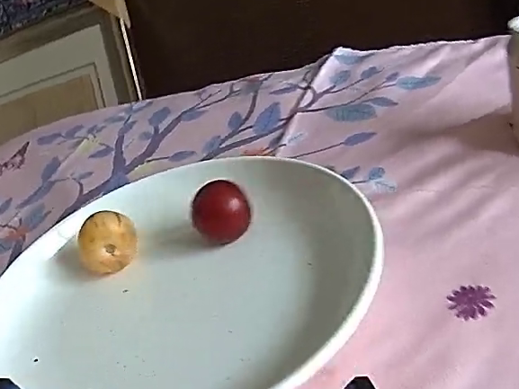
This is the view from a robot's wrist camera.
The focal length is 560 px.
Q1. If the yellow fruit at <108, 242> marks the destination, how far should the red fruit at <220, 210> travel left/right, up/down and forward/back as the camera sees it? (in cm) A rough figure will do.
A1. 8cm left, 2cm down, 2cm forward

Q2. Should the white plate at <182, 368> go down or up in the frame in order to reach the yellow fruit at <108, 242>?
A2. Up

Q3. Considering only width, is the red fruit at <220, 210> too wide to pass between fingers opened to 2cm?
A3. Yep

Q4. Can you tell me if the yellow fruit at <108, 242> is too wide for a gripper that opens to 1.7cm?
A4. Yep

